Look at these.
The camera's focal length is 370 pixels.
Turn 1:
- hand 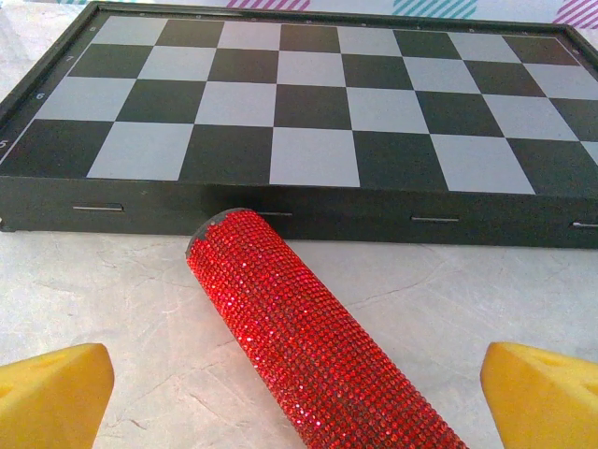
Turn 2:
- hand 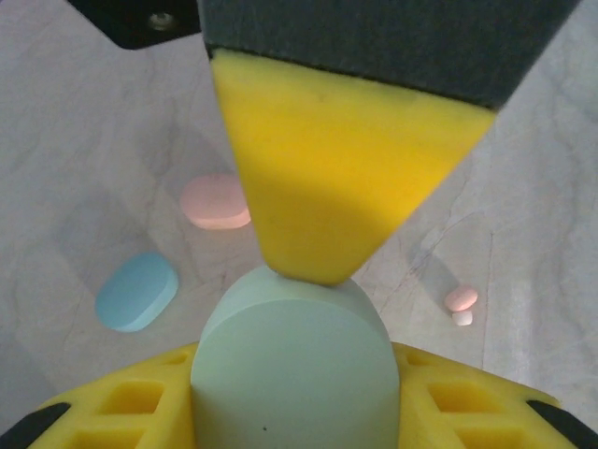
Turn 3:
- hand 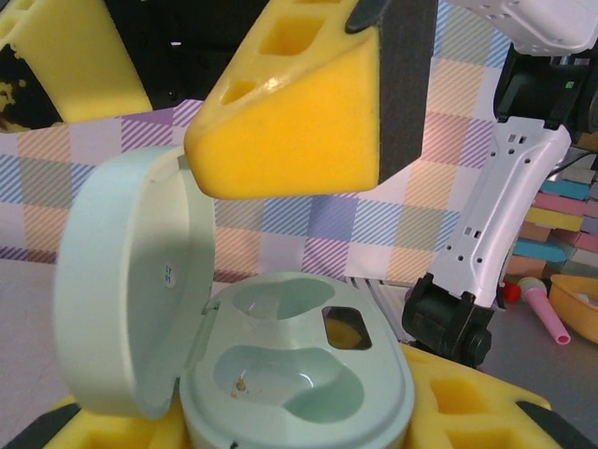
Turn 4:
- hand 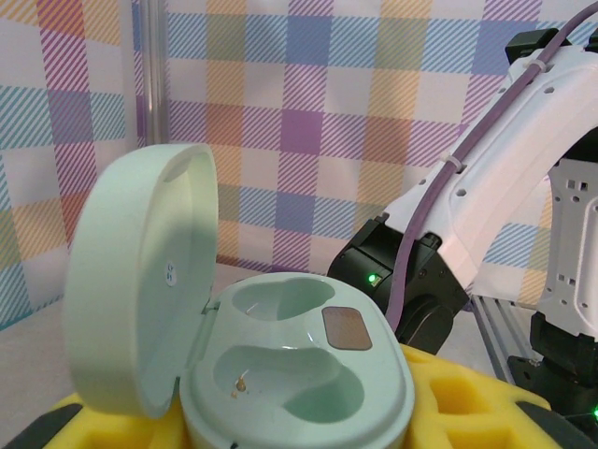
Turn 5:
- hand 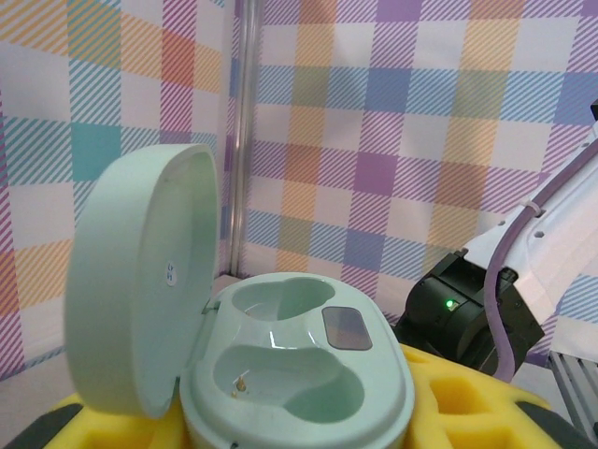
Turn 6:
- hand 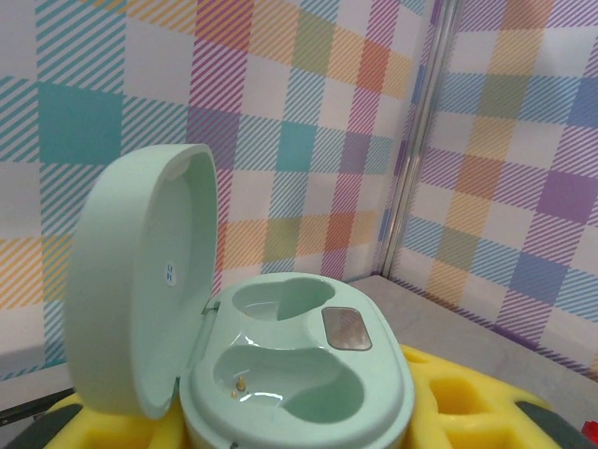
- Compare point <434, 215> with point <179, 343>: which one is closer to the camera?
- Pretty sure it's point <179, 343>.
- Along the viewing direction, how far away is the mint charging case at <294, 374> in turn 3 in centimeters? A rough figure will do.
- About 7cm from the camera.
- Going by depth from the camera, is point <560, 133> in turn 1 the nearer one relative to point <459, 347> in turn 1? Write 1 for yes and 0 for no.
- 0
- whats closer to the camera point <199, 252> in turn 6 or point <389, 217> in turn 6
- Pretty sure it's point <199, 252> in turn 6.
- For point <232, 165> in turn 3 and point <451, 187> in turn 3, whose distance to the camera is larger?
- The farther one is point <451, 187> in turn 3.
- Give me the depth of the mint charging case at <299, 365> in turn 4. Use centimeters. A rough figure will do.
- It's about 7cm away.
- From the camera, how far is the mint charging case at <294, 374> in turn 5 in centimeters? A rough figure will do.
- Around 7cm.
